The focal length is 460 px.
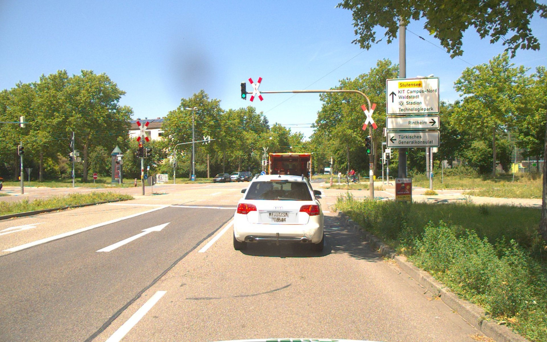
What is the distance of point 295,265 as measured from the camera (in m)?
7.55

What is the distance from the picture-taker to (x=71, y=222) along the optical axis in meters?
13.6

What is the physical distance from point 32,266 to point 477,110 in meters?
49.1

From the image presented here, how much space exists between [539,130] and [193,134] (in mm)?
51692

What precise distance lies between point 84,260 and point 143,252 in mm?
1046

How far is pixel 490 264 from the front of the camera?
5.15 meters

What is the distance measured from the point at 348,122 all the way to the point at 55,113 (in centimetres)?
4160

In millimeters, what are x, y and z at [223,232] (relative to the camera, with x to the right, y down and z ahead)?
(-1340, 1515, 11329)

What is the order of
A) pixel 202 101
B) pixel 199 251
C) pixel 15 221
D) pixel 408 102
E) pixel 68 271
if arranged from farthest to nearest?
pixel 202 101
pixel 408 102
pixel 15 221
pixel 199 251
pixel 68 271

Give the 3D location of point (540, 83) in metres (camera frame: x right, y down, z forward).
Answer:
(29.24, -8.95, 51.20)

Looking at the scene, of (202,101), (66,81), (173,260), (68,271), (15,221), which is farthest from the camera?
(202,101)

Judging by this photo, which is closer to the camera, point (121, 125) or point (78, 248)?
point (78, 248)

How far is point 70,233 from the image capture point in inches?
436

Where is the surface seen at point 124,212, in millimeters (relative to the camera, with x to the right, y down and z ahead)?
(-5666, 1552, 16992)

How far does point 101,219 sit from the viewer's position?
47.5 feet

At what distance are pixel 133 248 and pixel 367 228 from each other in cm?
547

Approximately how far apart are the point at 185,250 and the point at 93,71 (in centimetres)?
6903

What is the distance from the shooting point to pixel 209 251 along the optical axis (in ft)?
28.3

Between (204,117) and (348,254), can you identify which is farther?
(204,117)

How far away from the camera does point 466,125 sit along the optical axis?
51.9m

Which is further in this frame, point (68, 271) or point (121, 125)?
point (121, 125)

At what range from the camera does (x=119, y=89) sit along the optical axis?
71529 millimetres

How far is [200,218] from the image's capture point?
15088mm
